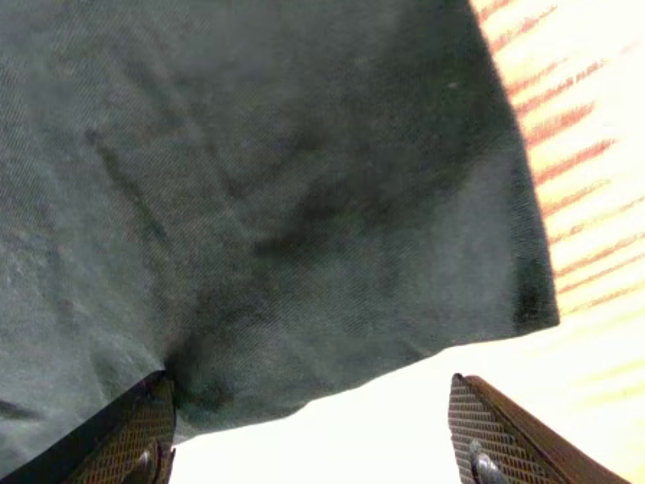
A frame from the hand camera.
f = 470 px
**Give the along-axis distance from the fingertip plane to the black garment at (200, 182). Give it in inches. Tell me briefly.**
The axial distance from the jaws to the black garment at (200, 182) is 0.7 inches.

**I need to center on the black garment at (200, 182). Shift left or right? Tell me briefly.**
Relative to my fingers, the black garment at (200, 182) is on my left.

